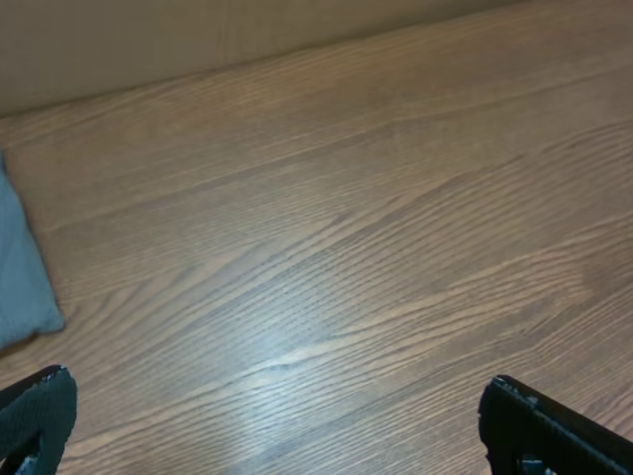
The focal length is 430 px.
Q: Determine whether the spot at pixel x=501, y=182 is positioned at a distance of less than 1000 mm from the camera. Reply YES or NO.
A: YES
Q: Determine whether the spot at pixel x=110, y=207 is positioned at a distance of less than 1100 mm from the camera. Reply YES or NO.
A: YES
Q: Determine whether the spot at pixel x=451, y=352 is positioned at a distance of less than 300 mm from the camera. Reply YES or NO.
A: NO
Q: Determine whether the spot at pixel x=594, y=87 is positioned at a distance of less than 300 mm from the camera. Reply YES or NO.
A: NO
Q: Determine whether the spot at pixel x=50, y=91 is positioned at a distance of less than 860 mm from the camera. Reply YES or NO.
A: YES
Q: Determine whether the spot at pixel x=540, y=343 is positioned at a distance of less than 800 mm from the camera. Reply YES or NO.
A: YES
Q: What's the distance between the spot at pixel x=451, y=352 and the spot at pixel x=372, y=284?
A: ~106 mm
